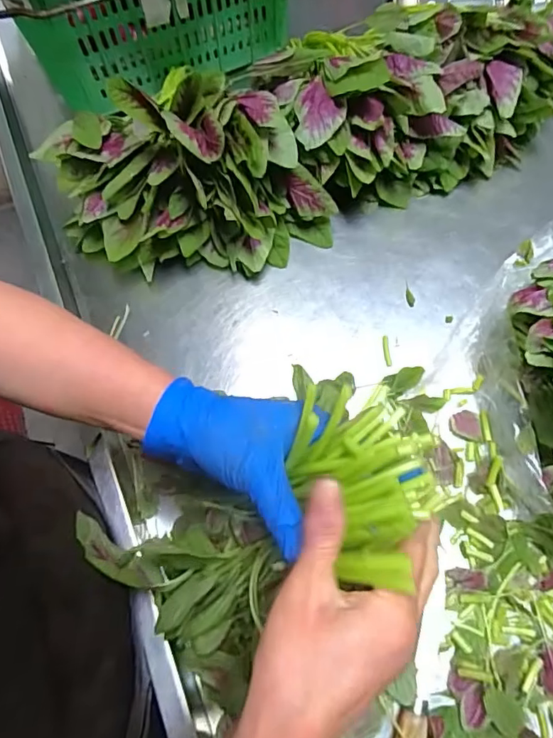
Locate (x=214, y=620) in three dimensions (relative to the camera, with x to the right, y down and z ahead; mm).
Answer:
(-44, 175, 394)

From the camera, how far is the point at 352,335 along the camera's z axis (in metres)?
0.579

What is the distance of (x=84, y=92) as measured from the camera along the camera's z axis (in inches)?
25.94

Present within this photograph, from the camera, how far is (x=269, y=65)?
1.859 feet

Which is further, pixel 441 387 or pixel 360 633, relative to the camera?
pixel 441 387

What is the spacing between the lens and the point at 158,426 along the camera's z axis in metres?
0.324

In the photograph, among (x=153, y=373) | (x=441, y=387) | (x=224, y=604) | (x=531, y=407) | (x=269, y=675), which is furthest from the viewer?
(x=441, y=387)

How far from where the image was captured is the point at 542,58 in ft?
1.818

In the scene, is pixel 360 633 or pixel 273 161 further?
pixel 273 161

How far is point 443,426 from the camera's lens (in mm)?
536

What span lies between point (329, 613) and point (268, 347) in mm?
348

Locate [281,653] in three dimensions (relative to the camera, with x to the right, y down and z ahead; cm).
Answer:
(0.3, 12.8, 25.6)

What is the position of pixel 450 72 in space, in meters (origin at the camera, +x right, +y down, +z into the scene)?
(0.205, -0.353, 0.533)

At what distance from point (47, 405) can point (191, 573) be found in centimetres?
17.7

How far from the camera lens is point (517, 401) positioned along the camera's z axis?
48.5cm

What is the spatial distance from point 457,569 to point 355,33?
0.653 metres

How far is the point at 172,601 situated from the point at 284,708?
19.6cm

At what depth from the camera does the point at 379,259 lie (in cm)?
61.5

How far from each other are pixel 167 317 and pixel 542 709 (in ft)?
1.710

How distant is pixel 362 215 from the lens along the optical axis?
0.635 m

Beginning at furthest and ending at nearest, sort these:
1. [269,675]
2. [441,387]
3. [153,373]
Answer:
[441,387] → [153,373] → [269,675]

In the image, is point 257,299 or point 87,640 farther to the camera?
point 257,299

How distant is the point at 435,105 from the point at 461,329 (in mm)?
260
